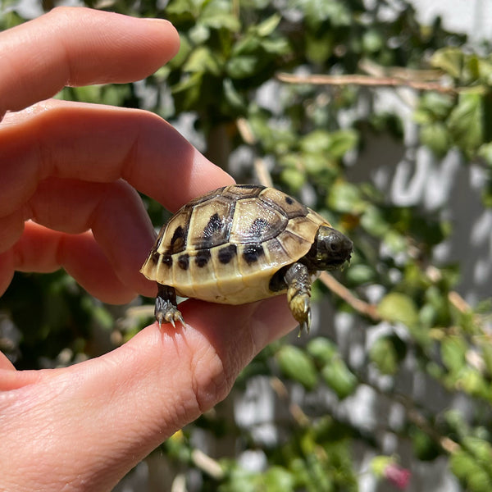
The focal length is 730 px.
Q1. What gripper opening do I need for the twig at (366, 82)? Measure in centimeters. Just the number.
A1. 0.6

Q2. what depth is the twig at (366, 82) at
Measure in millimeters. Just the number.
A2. 413

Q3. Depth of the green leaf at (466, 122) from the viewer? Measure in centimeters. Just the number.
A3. 36.4

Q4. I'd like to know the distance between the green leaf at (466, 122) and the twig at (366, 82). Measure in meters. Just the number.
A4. 0.071

